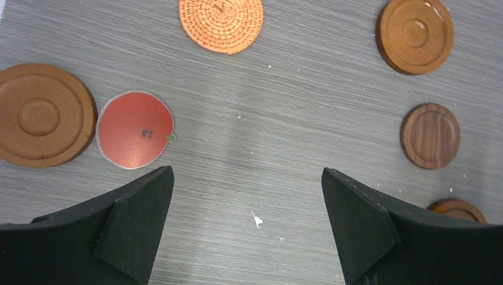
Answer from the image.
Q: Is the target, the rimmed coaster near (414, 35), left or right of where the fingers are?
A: Right for the rimmed coaster near (414, 35).
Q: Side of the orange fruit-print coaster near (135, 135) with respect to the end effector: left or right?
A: The orange fruit-print coaster near (135, 135)? left.
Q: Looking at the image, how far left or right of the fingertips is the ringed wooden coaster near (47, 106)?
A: About 213 millimetres to the left.
